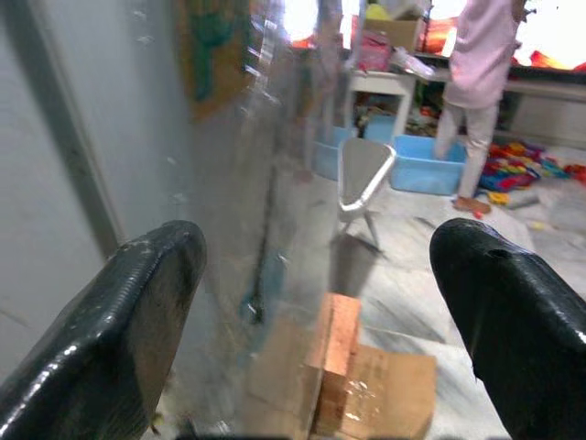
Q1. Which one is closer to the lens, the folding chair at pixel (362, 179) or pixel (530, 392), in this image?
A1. pixel (530, 392)

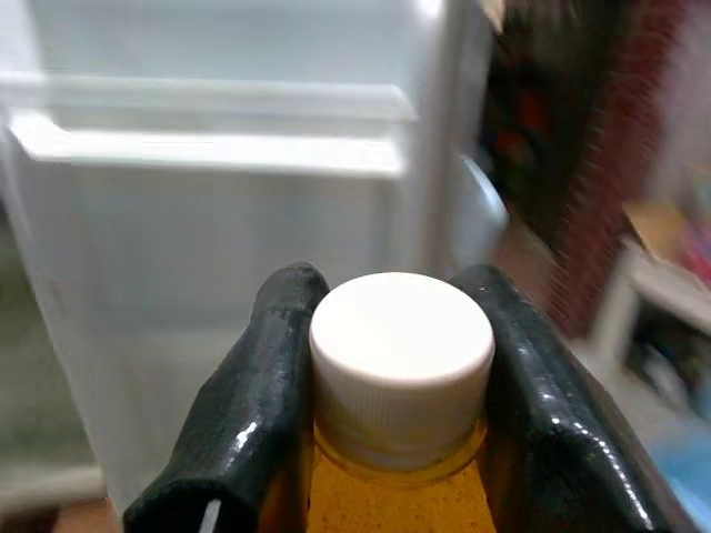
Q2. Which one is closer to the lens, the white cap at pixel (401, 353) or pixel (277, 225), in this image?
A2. the white cap at pixel (401, 353)

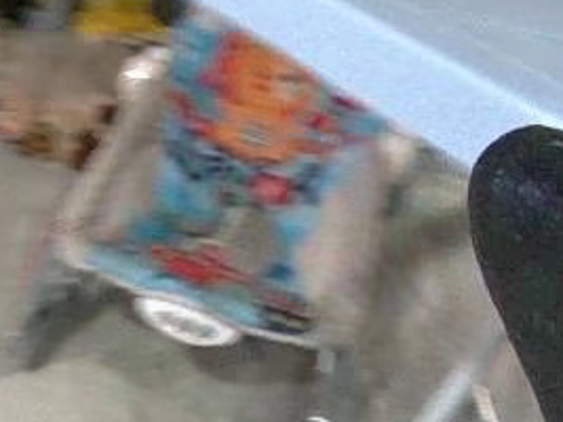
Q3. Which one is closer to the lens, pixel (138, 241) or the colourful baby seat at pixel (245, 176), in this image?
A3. pixel (138, 241)

